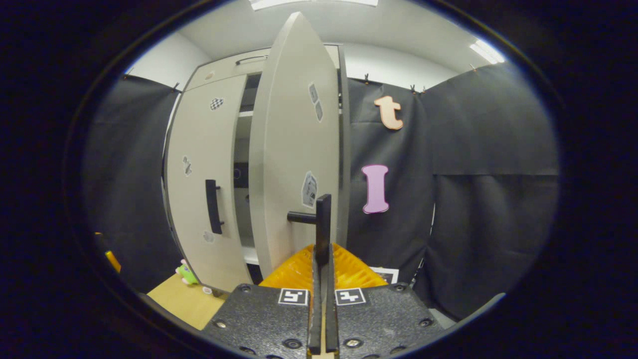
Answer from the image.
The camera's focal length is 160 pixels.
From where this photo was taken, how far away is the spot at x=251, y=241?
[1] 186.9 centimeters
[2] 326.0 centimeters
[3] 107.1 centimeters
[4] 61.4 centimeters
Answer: 4
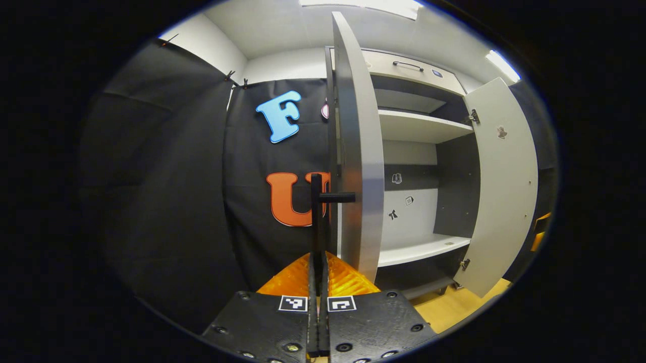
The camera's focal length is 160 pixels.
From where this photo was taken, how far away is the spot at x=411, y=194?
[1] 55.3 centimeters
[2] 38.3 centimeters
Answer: 1
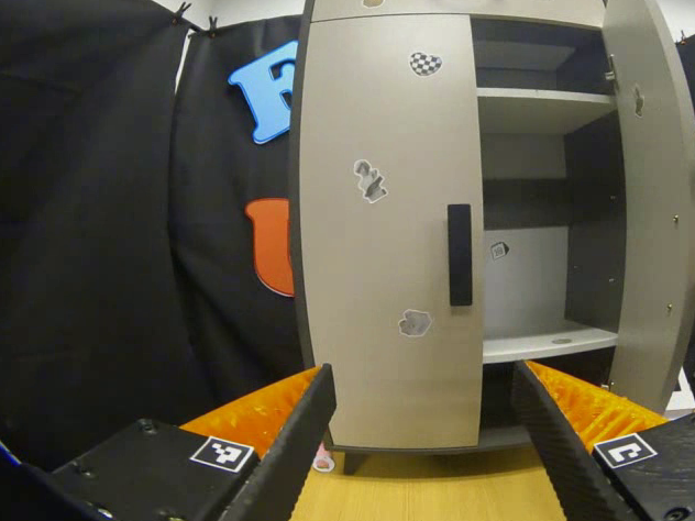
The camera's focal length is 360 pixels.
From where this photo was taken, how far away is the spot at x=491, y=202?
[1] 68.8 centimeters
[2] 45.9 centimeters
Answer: 1
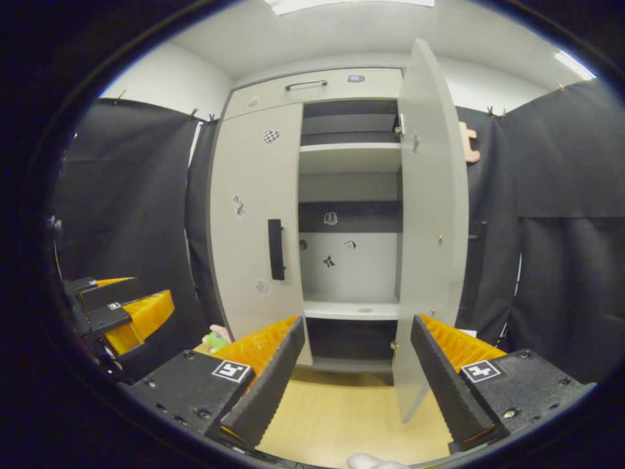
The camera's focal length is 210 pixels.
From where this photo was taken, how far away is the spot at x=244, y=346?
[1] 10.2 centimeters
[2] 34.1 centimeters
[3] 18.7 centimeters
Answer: 1
